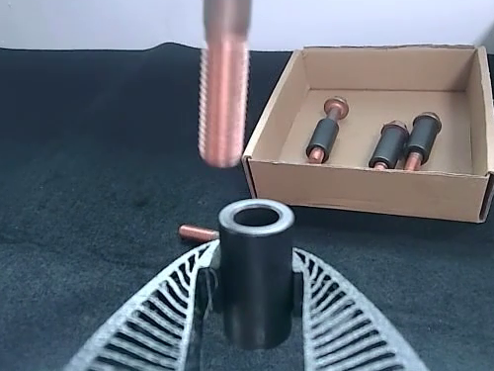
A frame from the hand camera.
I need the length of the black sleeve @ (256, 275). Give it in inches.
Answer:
About 1.6in.
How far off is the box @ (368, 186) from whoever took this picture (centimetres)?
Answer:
Roughly 27.6cm from the viewpoint.
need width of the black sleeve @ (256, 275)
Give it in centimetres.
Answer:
Around 2.0cm, I'd say.
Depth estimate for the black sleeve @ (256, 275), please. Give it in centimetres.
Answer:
The camera is 11.4cm from the black sleeve @ (256, 275).
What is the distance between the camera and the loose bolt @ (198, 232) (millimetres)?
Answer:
300mm.
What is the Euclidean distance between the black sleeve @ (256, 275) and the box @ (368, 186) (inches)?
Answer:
Looks like 6.9in.
